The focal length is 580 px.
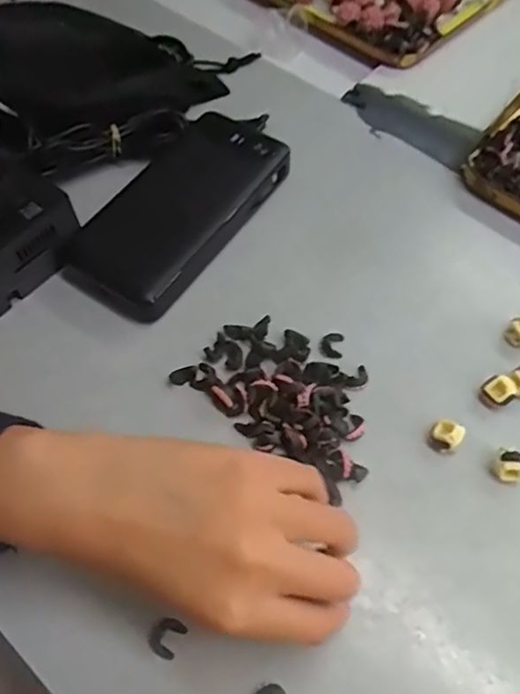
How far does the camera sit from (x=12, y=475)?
0.728 feet

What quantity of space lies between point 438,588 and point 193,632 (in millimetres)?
118

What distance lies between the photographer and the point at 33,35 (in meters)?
0.43

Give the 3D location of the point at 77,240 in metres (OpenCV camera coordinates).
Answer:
(-0.113, -0.065, 0.355)

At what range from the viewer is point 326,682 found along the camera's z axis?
255 millimetres

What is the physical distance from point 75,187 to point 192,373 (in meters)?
0.18

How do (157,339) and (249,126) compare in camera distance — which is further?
(249,126)

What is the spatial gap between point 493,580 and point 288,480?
123 millimetres

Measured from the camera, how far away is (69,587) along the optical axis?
0.884 ft

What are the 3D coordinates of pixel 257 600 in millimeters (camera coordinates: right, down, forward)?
(-1, 93, 212)

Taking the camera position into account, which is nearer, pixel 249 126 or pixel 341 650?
pixel 341 650

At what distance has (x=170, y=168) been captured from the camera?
0.38 m

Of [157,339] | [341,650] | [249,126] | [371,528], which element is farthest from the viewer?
[249,126]

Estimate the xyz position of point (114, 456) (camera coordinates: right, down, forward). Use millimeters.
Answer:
(-59, 44, 232)

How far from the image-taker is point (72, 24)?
438 millimetres

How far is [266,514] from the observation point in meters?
0.22

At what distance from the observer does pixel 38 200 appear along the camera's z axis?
1.113ft

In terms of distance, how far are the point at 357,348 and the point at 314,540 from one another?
138 mm

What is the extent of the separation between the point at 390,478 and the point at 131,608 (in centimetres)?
14.2

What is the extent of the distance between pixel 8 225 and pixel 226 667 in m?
0.26

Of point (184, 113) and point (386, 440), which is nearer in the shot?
point (386, 440)

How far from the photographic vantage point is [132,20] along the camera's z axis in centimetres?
50.2

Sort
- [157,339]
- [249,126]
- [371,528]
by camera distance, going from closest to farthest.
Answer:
[371,528], [157,339], [249,126]
